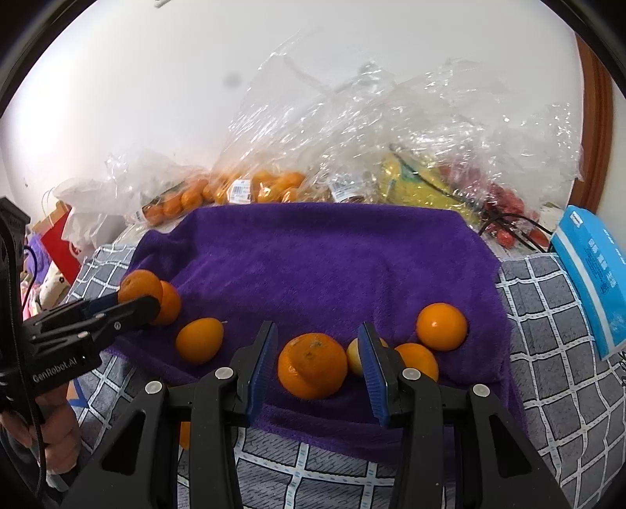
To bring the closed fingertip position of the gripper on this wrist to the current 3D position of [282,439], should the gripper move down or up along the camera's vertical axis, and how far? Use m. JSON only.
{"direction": "down", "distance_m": 0.070}

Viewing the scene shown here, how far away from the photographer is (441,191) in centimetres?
24.4

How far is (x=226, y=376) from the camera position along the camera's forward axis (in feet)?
0.240

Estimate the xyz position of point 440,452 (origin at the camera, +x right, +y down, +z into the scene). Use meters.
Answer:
(0.031, 0.046, 0.041)

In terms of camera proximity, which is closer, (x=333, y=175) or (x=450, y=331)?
(x=450, y=331)

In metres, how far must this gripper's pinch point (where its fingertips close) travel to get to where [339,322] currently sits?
0.052

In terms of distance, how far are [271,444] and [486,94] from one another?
46.3cm

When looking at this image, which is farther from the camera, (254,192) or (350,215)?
(254,192)

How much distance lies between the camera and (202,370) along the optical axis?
6.17 inches

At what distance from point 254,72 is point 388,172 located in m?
0.274

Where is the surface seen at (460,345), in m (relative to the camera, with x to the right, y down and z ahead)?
(0.094, 0.052, 0.134)

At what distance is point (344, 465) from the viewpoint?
10.5cm

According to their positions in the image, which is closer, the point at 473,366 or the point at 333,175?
the point at 473,366

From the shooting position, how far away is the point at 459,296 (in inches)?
6.34

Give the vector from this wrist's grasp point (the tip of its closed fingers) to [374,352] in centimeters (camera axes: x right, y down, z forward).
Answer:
(2.1, -0.3, -4.0)

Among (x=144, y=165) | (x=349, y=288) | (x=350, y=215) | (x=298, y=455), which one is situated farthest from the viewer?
(x=144, y=165)

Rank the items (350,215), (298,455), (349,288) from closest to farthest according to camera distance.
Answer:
1. (298,455)
2. (349,288)
3. (350,215)

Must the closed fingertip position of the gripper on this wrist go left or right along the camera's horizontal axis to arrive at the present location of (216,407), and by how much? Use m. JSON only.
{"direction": "left", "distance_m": 0.031}

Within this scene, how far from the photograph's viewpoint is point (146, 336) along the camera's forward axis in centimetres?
18.2

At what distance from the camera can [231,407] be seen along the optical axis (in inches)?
2.49

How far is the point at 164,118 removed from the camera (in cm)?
35.1

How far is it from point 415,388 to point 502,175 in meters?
0.295

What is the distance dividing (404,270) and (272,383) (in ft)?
0.473

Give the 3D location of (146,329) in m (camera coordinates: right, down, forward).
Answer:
(-0.168, 0.061, 0.187)

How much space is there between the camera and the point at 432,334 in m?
0.135

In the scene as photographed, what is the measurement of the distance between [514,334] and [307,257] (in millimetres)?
204

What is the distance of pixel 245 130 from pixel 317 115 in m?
0.108
